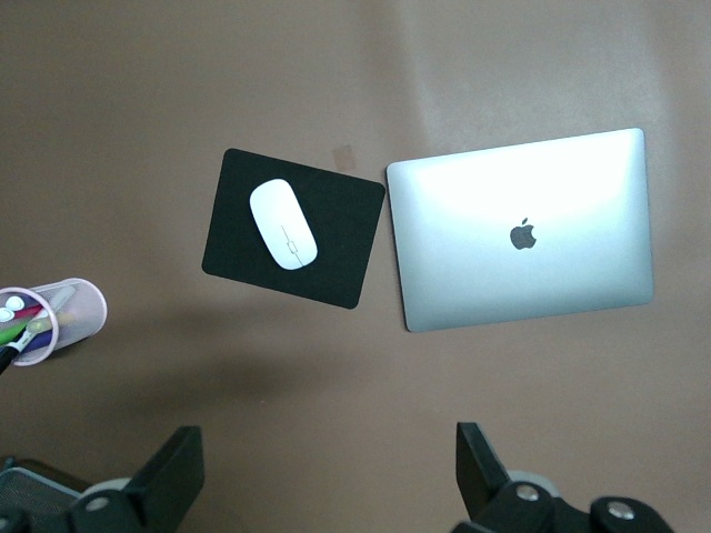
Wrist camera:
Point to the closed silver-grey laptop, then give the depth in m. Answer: (522, 244), 0.520 meters
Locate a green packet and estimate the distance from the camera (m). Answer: Not visible
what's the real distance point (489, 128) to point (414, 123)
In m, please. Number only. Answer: 0.089
